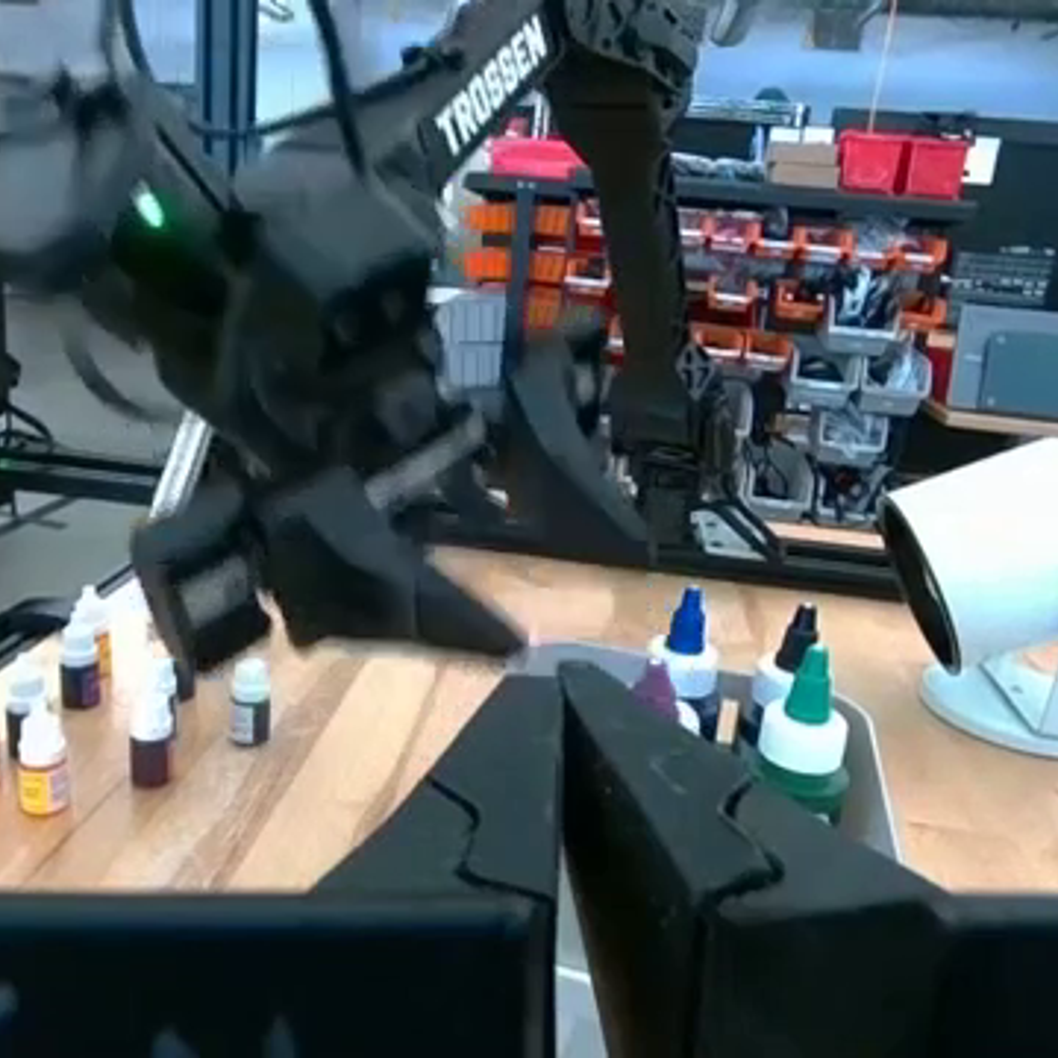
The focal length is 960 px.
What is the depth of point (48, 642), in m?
0.55
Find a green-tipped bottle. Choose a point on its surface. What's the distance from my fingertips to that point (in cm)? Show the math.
Where the fingertips would meet: pixel (555, 696), depth ≈ 10.9 cm
Green-tipped bottle: pixel (800, 730), depth ≈ 31.0 cm
Ahead = object depth − fingertip depth = 31.0 − 10.9 = 20.1 cm
Right of the fingertips ≈ 10.0 cm
Down from the fingertips ≈ 4.6 cm
Distance = √(ahead² + right² + down²) = √(20.1² + 10.0² + 4.6²) = 22.9 cm
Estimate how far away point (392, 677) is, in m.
0.54
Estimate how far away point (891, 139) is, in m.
2.09
